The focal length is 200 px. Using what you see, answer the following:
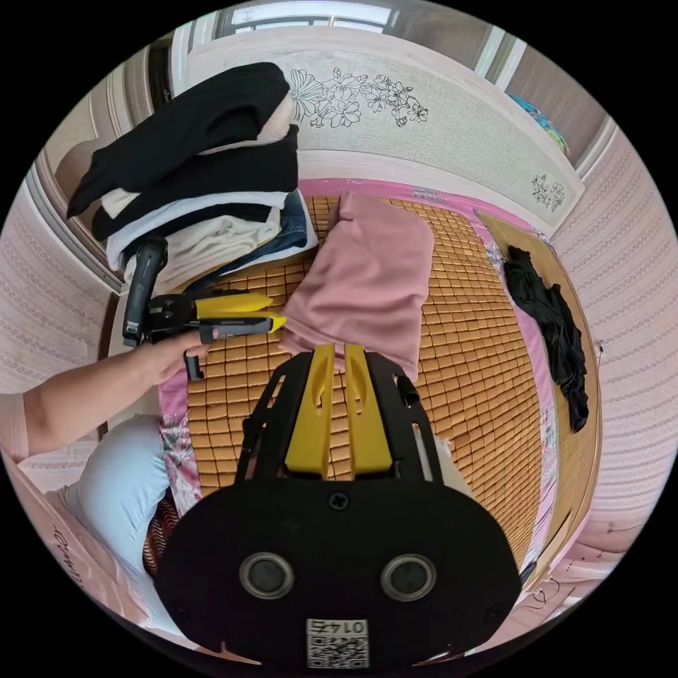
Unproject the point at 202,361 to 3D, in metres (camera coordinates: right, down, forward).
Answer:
(-0.247, 0.026, 0.302)

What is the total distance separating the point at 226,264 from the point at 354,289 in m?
0.247

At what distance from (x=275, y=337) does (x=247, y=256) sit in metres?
0.162

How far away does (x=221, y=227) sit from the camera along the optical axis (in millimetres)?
233

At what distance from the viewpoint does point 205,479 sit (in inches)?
9.73

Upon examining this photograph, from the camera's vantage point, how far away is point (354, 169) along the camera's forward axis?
1.481 ft

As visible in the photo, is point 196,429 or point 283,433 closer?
point 283,433

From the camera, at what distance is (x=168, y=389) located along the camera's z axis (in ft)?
0.924

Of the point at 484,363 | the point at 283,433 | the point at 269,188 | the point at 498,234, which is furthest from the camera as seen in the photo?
the point at 498,234

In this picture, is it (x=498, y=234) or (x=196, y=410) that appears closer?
(x=196, y=410)

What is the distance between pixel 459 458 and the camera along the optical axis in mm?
308

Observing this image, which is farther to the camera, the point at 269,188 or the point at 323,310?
the point at 323,310

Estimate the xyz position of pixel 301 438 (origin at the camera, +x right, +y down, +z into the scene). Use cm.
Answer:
(-1.4, 3.3, 6.7)

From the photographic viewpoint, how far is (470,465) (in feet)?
1.009

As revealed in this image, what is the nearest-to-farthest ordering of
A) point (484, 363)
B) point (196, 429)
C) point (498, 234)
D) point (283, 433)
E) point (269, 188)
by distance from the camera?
point (283, 433) → point (269, 188) → point (196, 429) → point (484, 363) → point (498, 234)

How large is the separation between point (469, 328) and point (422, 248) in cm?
21.2

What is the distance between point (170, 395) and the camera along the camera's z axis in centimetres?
27.9

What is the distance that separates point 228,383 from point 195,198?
278 mm

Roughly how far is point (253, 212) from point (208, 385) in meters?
0.285

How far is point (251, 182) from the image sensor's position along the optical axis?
16.4 centimetres

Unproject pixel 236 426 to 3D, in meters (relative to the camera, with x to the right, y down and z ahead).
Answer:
(-0.172, 0.131, 0.285)

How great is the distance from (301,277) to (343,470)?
1.181 feet

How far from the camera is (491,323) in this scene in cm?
41.1
